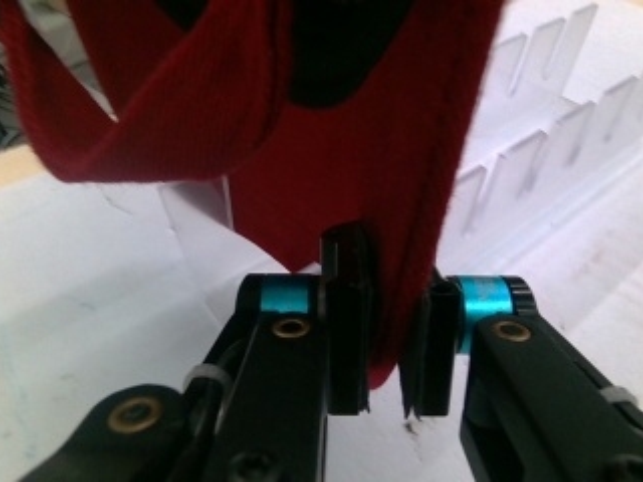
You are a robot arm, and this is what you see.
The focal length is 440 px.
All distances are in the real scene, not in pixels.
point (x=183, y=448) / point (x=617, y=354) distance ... 19.6 cm
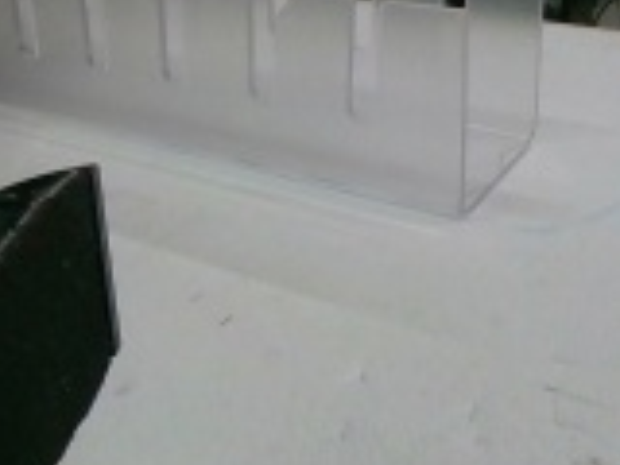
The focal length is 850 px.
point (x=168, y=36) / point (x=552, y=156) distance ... 14.1 cm
